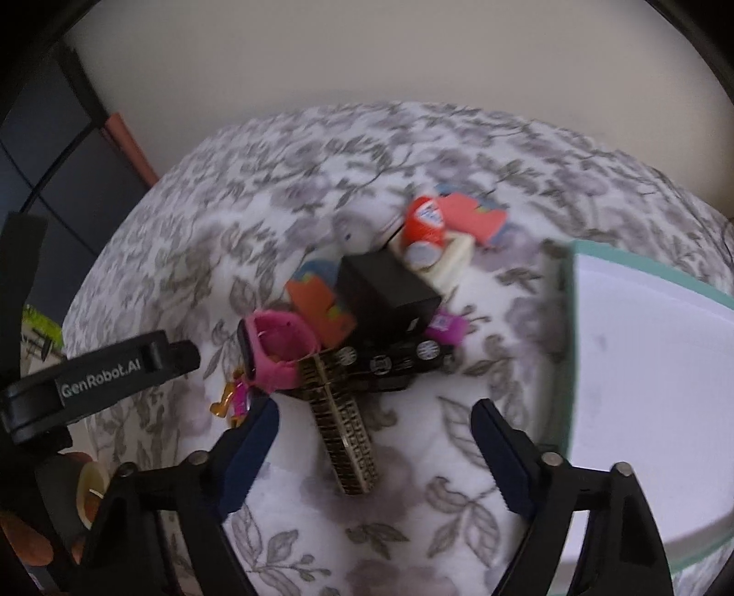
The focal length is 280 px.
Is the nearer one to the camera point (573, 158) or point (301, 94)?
point (573, 158)

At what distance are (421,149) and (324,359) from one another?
27.6 cm

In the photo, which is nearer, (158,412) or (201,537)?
(201,537)

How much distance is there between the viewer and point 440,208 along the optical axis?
8.10 inches

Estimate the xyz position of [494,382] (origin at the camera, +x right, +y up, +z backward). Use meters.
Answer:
(0.075, -0.037, -0.159)

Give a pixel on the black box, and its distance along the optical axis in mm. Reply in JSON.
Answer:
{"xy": [386, 294], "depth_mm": 140}

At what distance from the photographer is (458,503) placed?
0.431ft

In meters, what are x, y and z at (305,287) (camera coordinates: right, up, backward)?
(-0.047, 0.025, -0.195)

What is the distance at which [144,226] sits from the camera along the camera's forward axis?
0.393 meters

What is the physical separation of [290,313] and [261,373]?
0.060m

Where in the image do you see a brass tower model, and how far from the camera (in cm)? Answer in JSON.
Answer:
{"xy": [343, 435], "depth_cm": 13.4}

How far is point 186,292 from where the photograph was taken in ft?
0.849

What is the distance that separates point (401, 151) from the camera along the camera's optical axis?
289 millimetres

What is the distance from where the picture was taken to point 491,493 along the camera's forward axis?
12.9 centimetres

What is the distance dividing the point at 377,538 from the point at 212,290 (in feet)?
0.839

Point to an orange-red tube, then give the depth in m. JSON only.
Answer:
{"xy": [424, 225], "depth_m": 0.169}

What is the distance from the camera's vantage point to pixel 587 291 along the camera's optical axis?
16.6 centimetres

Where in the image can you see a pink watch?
(274, 352)

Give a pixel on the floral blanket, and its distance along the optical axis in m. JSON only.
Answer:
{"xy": [320, 151], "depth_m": 0.331}

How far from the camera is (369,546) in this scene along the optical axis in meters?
0.128

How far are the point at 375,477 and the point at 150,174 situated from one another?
175.2 cm

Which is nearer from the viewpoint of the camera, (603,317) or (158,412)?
(603,317)
